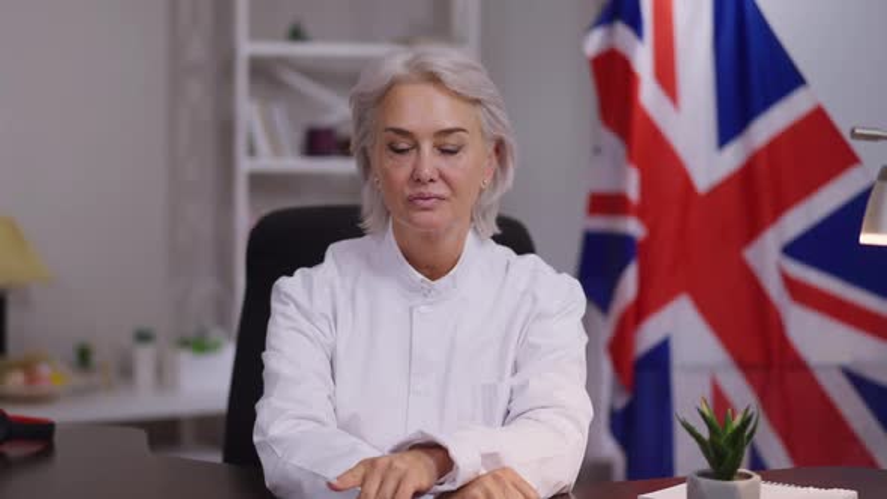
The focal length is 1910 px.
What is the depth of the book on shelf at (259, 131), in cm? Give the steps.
Opposite edges: (251, 99), (265, 157)
Actual size ≈ 14.3 cm
Size in the image = √((265 - 251)² + (157 - 99)²) = 60 px
Depth = focal length · actual size / size in the image = 1910 · 14.3 / 60 = 455.2 cm
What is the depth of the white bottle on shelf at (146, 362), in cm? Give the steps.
Opposite edges: (144, 327), (144, 390)
Actual size ≈ 14.3 cm
Size in the image = 390 - 327 = 63 px
Depth = focal length · actual size / size in the image = 1910 · 14.3 / 63 = 433.5 cm
